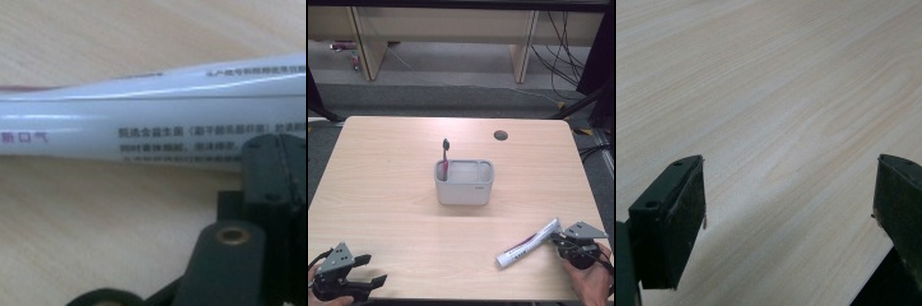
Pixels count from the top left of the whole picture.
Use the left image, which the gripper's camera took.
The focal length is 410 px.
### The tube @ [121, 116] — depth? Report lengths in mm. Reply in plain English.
The estimated depth of the tube @ [121, 116] from the camera is 115 millimetres.

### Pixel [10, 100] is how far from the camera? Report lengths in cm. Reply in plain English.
Pixel [10, 100] has a depth from the camera of 12 centimetres.

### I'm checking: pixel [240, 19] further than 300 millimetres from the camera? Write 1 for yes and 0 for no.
0

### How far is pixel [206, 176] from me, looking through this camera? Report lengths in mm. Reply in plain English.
Measured from the camera, pixel [206, 176] is 124 millimetres away.

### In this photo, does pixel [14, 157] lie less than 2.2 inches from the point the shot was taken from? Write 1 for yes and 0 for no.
0

